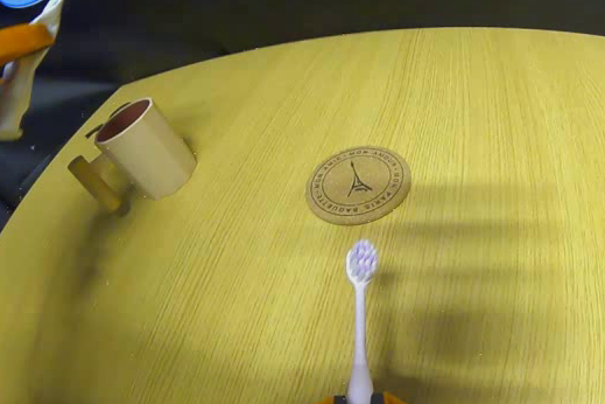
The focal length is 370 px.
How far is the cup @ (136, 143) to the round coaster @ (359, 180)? 23 cm
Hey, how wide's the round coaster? 9 cm
